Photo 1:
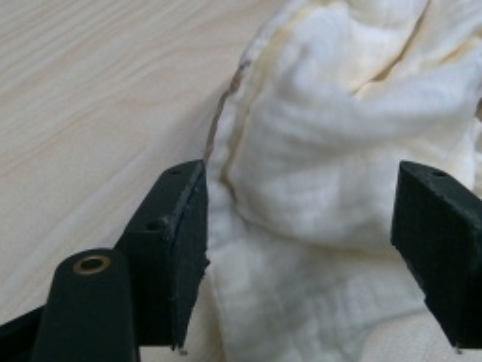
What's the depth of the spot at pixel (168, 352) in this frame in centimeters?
13.0
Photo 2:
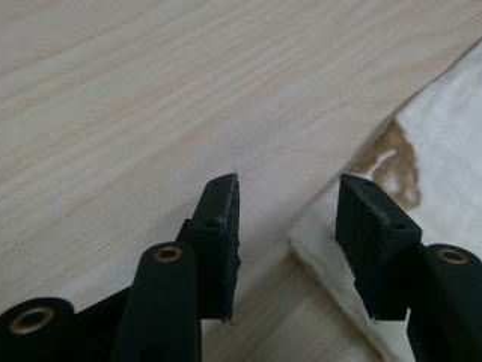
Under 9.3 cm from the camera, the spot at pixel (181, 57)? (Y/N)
N
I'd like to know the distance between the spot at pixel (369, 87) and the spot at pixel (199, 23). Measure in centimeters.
9.3
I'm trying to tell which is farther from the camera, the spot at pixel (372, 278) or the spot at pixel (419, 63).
spot at pixel (419, 63)
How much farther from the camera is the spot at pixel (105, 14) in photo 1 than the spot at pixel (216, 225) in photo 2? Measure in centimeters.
11.8
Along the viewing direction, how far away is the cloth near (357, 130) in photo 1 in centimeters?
10.3
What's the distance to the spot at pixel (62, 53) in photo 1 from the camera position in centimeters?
18.1
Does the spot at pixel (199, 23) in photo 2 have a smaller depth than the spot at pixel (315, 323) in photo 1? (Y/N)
N
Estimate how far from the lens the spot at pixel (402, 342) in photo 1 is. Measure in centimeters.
13.4
